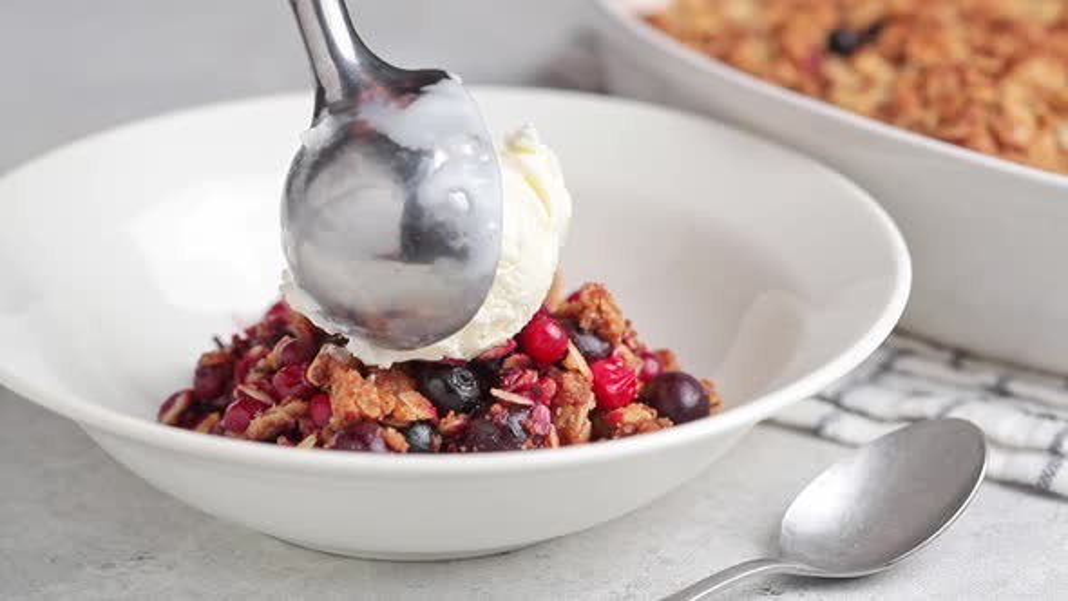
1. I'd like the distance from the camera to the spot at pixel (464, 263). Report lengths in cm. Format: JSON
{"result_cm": 50.3}
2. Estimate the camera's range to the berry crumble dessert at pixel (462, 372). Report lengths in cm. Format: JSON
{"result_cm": 52.2}
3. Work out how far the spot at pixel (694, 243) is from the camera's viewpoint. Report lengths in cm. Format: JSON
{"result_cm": 63.9}
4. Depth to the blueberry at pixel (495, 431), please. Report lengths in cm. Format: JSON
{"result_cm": 51.1}
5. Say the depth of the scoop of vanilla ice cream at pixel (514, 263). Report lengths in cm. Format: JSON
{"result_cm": 51.8}
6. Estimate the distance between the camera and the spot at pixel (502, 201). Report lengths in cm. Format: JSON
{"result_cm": 50.9}
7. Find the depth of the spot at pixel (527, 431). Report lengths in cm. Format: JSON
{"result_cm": 51.3}
